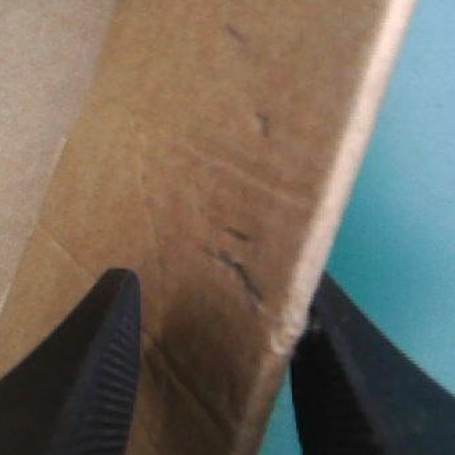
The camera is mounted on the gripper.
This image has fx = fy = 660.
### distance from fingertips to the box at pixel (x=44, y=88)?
0.112 m

